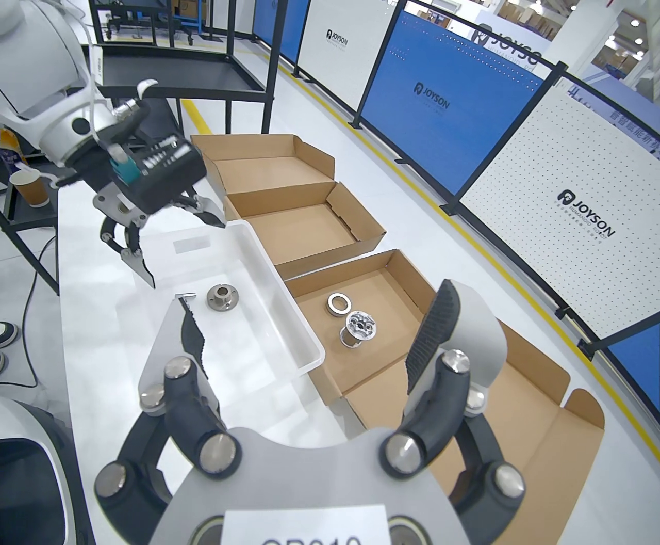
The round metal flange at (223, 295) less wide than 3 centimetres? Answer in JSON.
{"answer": false}
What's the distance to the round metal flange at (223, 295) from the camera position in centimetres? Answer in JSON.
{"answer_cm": 42.7}
